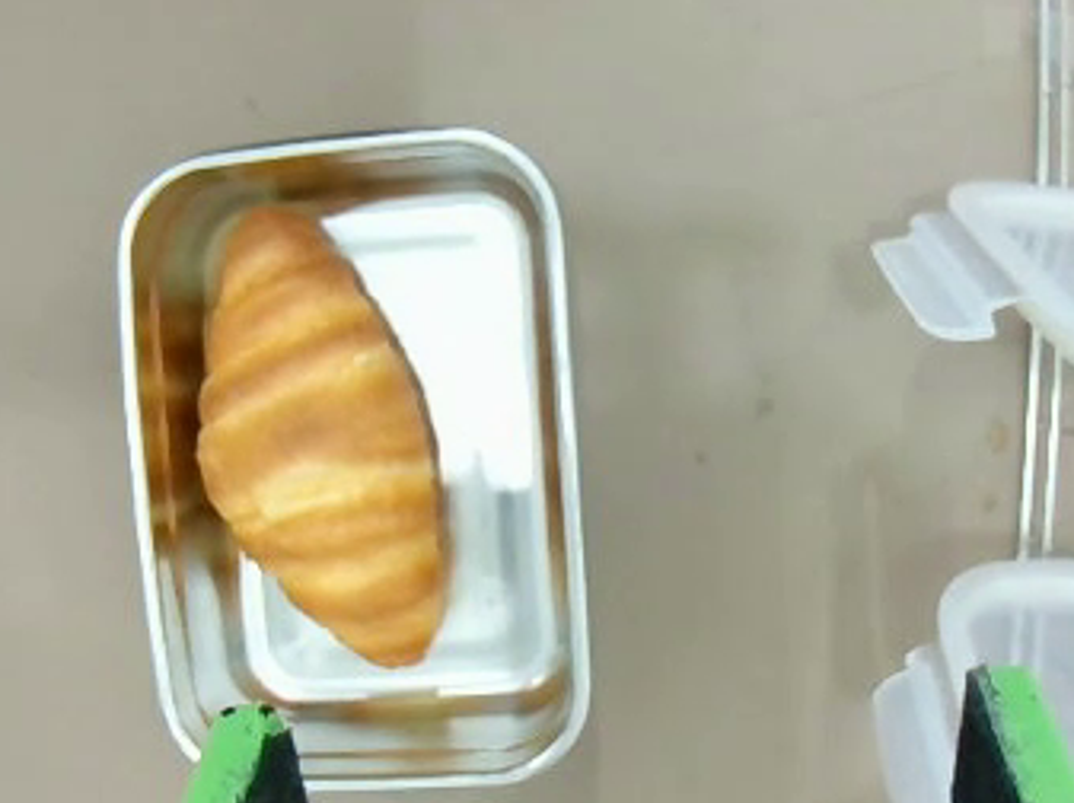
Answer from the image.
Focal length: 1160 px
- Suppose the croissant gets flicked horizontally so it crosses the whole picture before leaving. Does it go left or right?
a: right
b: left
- a
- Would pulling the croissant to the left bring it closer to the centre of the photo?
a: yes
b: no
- b
